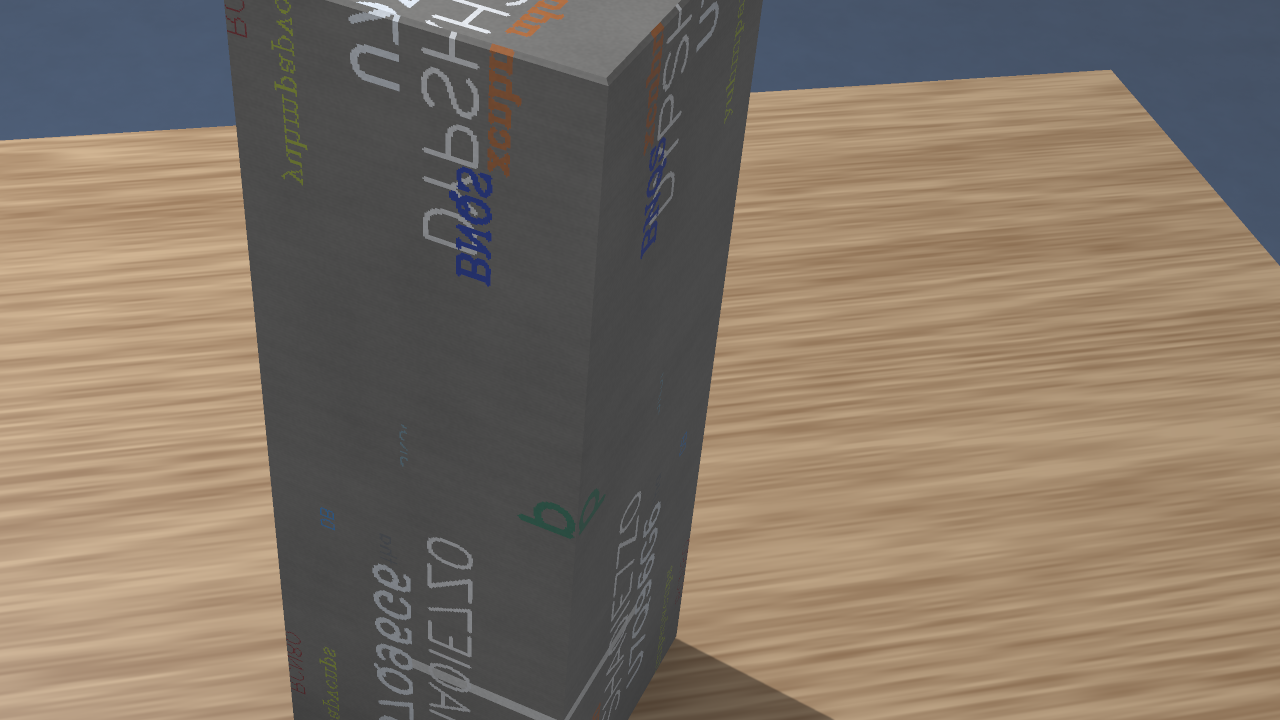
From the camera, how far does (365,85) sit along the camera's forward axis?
0.27 meters

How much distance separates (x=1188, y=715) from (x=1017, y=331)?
15.7 centimetres

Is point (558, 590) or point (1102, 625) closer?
point (558, 590)

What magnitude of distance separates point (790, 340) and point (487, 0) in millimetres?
282

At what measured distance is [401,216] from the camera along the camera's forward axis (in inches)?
11.35

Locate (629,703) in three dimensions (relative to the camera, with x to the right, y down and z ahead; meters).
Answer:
(-0.003, 0.085, 0.411)

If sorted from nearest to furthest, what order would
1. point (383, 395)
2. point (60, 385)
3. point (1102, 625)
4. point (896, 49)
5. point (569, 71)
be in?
point (569, 71) < point (383, 395) < point (1102, 625) < point (60, 385) < point (896, 49)

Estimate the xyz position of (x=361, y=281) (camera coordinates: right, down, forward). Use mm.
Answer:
(-51, -14, 302)

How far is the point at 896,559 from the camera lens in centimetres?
46.6

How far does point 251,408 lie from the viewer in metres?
0.49

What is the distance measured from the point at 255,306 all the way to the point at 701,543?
18.3cm

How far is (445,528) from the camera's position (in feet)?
1.09

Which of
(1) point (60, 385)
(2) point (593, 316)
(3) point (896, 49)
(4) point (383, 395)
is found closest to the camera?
(2) point (593, 316)

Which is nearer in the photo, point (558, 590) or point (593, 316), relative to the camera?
point (593, 316)

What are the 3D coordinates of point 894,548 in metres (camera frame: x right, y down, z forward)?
(0.072, 0.053, 0.469)

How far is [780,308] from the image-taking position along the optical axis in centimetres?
54.9

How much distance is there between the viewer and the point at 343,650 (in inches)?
14.77

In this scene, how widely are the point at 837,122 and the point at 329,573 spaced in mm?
344

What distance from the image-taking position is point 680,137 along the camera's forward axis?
0.30 meters

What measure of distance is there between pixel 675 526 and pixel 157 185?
27.2cm

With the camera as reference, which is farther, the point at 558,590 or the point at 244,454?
the point at 244,454

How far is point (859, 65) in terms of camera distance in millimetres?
2001

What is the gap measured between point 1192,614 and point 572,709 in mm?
194
